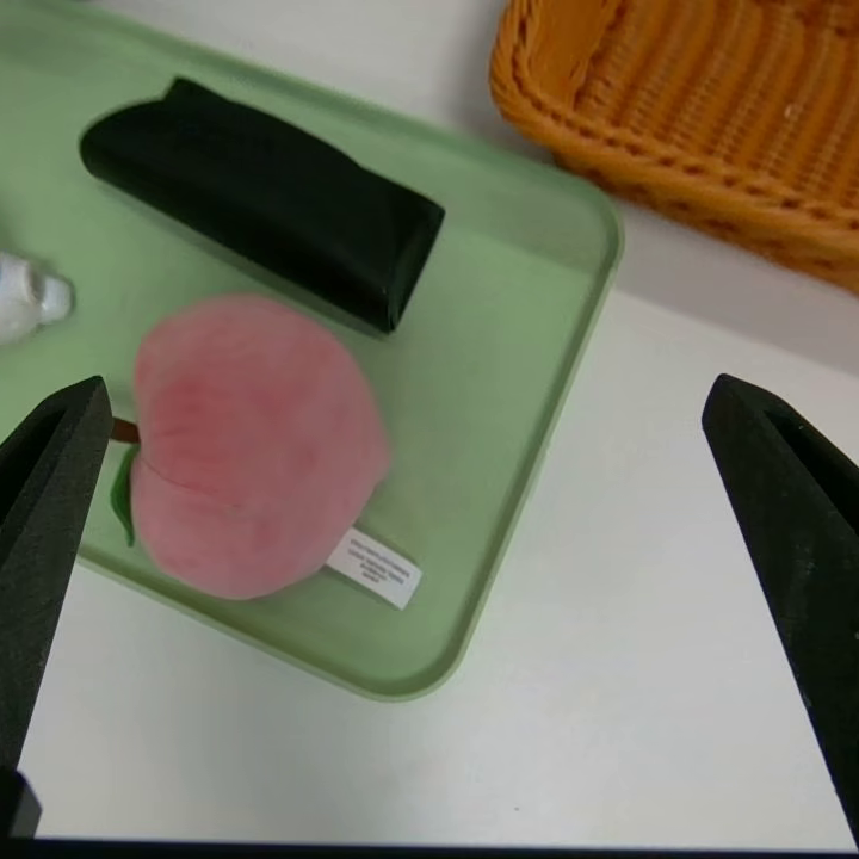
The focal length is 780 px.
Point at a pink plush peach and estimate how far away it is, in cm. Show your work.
Location: (260, 467)
Edges: (260, 297), (260, 595)
Apparent size = 595 - 297 = 298 px
Real size ≈ 12.2 cm
Depth = focal length * real size / apparent size = 780 * 12.2 / 298 = 31.9 cm
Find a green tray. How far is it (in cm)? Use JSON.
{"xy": [42, 63], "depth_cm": 42.9}
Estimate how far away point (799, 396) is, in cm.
36.8
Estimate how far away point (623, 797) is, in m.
0.334
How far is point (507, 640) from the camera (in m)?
0.352
